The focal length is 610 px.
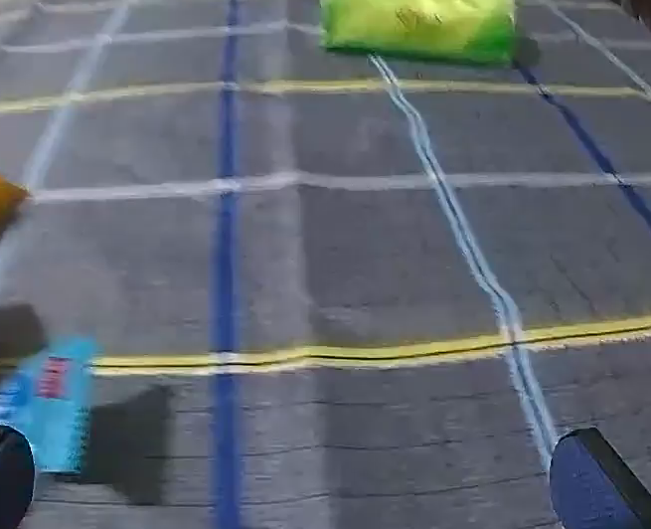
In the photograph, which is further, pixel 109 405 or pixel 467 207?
pixel 467 207

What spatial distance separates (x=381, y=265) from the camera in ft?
0.83

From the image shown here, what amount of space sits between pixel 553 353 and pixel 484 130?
0.17 m

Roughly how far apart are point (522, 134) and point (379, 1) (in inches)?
5.55

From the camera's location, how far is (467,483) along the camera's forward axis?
6.98 inches

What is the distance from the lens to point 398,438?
0.623 ft

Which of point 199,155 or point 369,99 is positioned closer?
point 199,155

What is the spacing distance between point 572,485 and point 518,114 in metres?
0.31

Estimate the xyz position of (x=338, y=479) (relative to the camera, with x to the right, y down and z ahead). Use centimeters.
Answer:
(0.4, 6.5, 17.8)

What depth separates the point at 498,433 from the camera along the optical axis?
19.2 centimetres

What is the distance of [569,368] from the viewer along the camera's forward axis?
0.696 feet

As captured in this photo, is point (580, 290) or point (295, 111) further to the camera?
point (295, 111)

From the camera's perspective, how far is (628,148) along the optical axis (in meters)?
0.34

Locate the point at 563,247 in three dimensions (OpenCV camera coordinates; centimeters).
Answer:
(10.9, -0.8, 26.5)

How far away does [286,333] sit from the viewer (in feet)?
0.73

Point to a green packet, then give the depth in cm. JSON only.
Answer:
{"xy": [417, 7], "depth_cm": 39.3}

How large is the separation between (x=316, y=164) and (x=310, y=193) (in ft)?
0.08

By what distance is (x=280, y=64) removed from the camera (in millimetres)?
407
